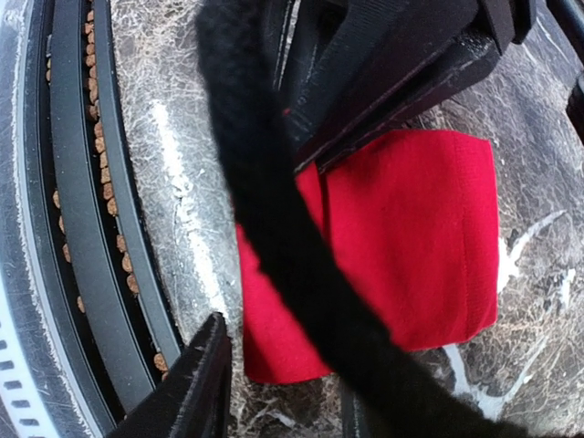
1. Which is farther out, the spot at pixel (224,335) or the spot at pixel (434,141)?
the spot at pixel (434,141)
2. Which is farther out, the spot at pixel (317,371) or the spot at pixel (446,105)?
the spot at pixel (446,105)
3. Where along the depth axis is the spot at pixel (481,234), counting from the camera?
about 9.7 cm
